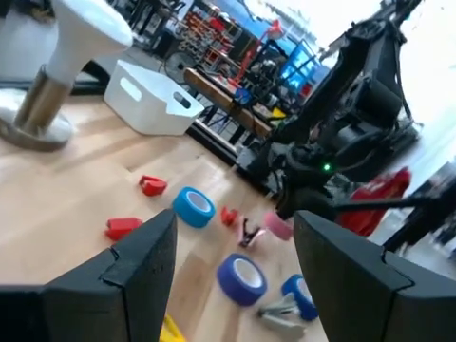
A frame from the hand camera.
**Question:** Quick one: left or right to line the gripper up with the blue tape roll at [241, 279]?
[A] right [B] left
**Answer:** A

**Question:** Keeping the gripper fixed, does the pink tape roll at [277, 226] need to slide rightward to come in line with it?
[A] No [B] Yes
**Answer:** A

**Question:** Which way in the image, up or down, should the robot move the blue tape roll at [241, 279] to put it at the pink tape roll at [277, 226]?
[A] up [B] down
**Answer:** A

**Question:** Moving forward 8 inches, would the gripper's fingertips go farther than the pink tape roll at [277, 226]?
[A] Yes [B] No
**Answer:** B

